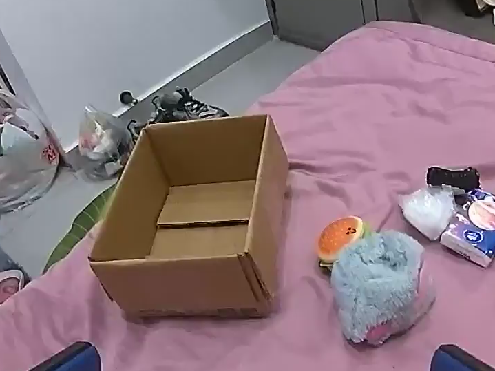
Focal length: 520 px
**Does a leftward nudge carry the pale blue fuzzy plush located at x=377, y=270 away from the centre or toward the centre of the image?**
toward the centre

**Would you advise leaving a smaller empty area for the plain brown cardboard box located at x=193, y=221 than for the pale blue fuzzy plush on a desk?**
no

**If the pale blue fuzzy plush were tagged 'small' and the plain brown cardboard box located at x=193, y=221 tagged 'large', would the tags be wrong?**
no

